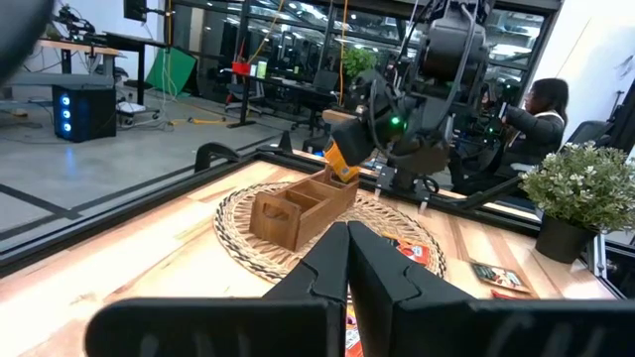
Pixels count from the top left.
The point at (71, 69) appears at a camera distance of 321cm.
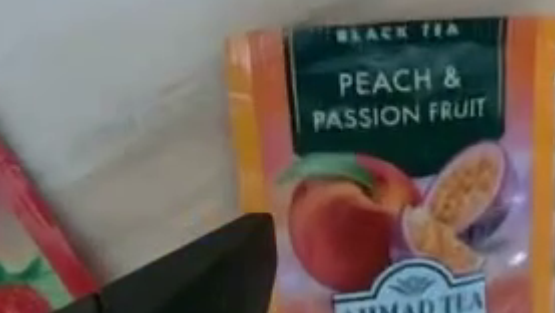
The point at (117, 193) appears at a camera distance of 13cm.
